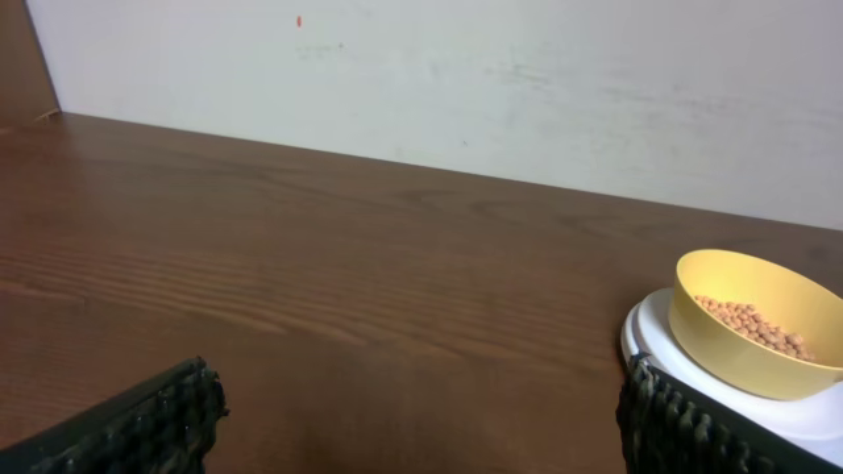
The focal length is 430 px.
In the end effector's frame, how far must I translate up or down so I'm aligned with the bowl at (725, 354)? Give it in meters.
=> For the arm to point straight at the bowl at (725, 354), its up/down shift in gripper coordinates is 0.111 meters down.
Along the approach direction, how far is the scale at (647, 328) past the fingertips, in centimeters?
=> 18.4 centimeters more.
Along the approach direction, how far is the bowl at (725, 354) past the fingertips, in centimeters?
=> 13.6 centimeters more.
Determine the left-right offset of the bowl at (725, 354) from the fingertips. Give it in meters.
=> Close to 0.189 meters right.
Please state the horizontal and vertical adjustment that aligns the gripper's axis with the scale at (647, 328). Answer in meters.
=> It's 0.165 meters right and 0.127 meters down in the gripper's frame.
